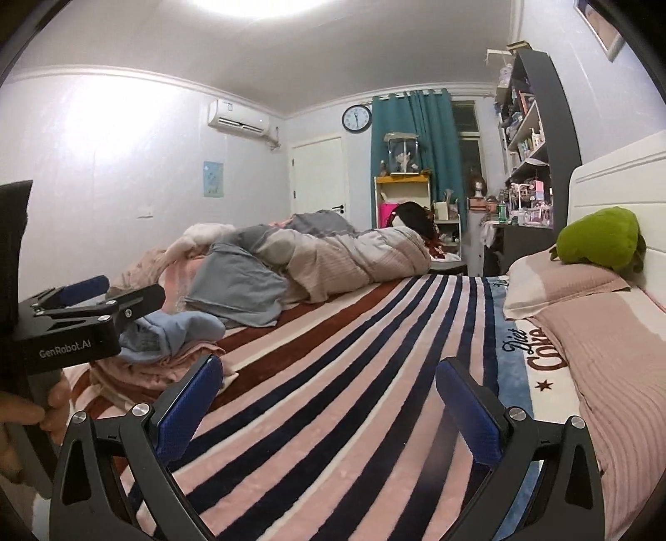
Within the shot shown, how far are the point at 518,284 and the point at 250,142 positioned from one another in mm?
3413

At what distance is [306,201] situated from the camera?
3.72 metres

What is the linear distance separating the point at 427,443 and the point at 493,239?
1699mm

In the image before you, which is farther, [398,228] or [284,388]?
[398,228]

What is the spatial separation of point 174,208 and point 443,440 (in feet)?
9.09

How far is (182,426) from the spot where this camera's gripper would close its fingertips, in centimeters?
8.1

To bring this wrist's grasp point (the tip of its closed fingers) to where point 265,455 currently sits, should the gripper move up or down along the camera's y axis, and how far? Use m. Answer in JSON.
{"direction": "down", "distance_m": 0.189}

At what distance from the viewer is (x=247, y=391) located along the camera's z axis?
1.362ft

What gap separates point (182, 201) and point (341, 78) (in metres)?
2.39

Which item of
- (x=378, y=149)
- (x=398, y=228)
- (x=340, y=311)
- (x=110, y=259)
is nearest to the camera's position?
(x=340, y=311)

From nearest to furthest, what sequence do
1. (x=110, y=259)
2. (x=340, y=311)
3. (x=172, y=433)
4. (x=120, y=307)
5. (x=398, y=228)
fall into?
(x=172, y=433) < (x=120, y=307) < (x=340, y=311) < (x=398, y=228) < (x=110, y=259)

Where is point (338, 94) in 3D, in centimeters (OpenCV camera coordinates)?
(15.6, -260.9, 285.3)

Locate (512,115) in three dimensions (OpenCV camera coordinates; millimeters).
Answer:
(1615, -1457, 1434)

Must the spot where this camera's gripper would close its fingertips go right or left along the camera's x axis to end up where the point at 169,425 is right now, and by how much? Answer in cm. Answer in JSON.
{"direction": "left", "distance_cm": 5.6}

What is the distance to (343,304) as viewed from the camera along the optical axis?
912 millimetres

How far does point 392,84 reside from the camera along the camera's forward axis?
2492mm

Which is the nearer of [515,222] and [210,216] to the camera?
[515,222]

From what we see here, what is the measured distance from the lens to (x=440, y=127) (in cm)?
242.2

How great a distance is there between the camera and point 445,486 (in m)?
0.20

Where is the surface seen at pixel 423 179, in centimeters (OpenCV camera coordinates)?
(108.6, -115.8, 257.6)

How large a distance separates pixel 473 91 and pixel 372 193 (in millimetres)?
2020

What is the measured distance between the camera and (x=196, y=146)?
230.2 centimetres

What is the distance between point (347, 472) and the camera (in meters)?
0.25

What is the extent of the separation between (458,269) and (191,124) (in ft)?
9.93

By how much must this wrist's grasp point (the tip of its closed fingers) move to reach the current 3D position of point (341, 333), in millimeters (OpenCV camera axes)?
(35, 97, 537)

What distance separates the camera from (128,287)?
0.65m

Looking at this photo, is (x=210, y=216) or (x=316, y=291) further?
(x=210, y=216)
